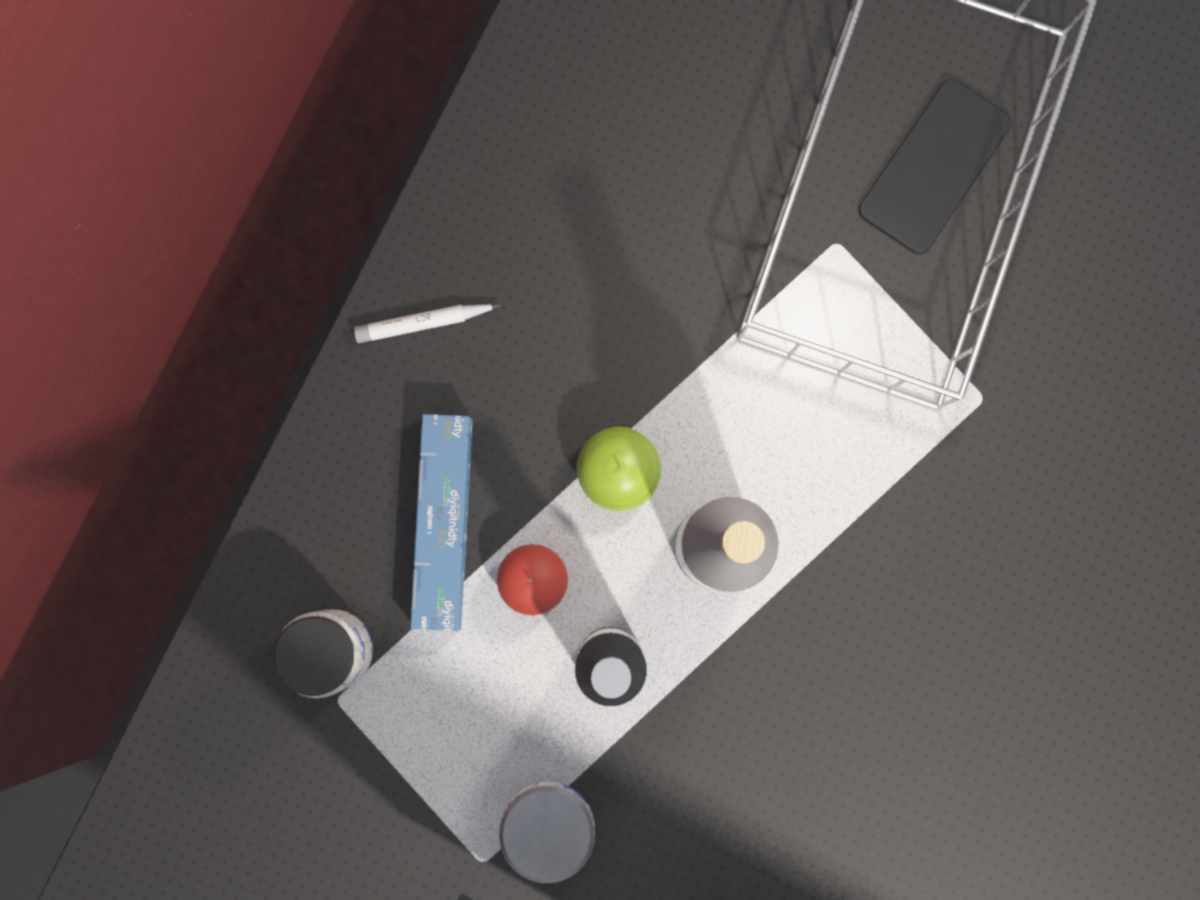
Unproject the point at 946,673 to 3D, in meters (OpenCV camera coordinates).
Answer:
(0.316, 0.204, 1.415)

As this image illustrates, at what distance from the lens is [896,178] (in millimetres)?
1440

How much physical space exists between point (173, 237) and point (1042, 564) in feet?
2.84

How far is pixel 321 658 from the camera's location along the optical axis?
1318 millimetres

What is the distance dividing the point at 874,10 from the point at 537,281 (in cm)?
40.8

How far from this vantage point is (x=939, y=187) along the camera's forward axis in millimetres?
1439

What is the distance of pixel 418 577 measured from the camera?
138.6 cm

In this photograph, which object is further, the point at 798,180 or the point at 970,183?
the point at 970,183

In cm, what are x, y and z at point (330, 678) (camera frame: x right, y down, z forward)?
(-22.9, 19.4, 131.7)

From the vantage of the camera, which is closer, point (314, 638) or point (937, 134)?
point (314, 638)

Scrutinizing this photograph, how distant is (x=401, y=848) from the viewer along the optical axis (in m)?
1.41

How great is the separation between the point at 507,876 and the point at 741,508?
43.3 centimetres

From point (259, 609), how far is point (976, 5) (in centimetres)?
87.1

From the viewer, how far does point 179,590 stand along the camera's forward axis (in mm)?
2112

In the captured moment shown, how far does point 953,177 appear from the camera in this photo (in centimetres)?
144.0

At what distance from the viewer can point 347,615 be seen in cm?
139.1
